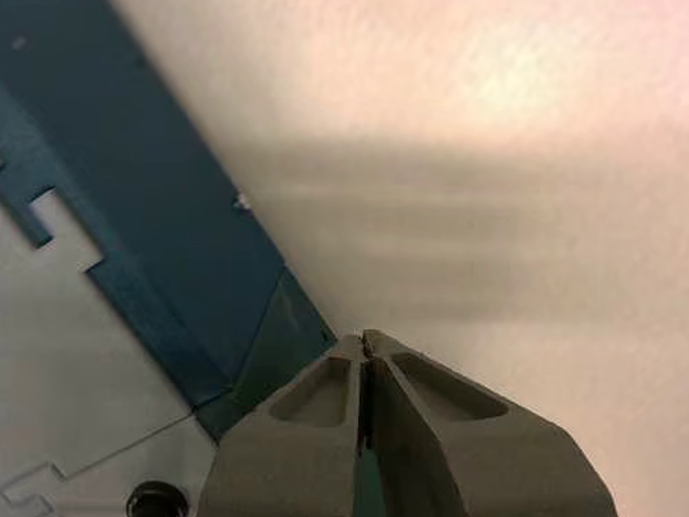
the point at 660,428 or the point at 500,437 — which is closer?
the point at 500,437

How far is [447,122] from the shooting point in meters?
0.174

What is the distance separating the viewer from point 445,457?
0.255 ft

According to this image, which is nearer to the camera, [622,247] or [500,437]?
[500,437]

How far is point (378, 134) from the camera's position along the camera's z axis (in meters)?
0.176

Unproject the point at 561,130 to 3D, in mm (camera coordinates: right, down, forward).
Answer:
(63, -37, 172)

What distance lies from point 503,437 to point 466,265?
112mm

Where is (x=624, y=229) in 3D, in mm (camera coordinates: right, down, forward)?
(85, -9, 182)

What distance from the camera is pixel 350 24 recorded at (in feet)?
0.543

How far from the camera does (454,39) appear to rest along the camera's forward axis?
0.165 meters

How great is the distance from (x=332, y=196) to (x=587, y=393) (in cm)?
11.2

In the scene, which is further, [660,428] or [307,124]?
[660,428]

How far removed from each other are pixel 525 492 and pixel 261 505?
0.032 metres

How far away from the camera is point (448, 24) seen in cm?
16.4

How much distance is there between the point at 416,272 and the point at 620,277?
0.210ft

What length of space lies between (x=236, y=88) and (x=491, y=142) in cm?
7.8

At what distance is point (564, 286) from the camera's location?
0.627 ft

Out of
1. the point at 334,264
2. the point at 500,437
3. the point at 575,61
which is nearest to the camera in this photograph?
the point at 500,437

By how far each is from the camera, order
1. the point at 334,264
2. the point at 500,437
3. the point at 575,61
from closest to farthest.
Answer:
the point at 500,437
the point at 575,61
the point at 334,264

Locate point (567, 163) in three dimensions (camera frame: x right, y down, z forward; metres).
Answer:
(0.066, -0.028, 0.176)

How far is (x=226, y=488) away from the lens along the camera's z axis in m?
0.071

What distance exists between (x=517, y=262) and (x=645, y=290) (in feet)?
0.135

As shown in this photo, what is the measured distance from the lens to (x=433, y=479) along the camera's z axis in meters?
0.082
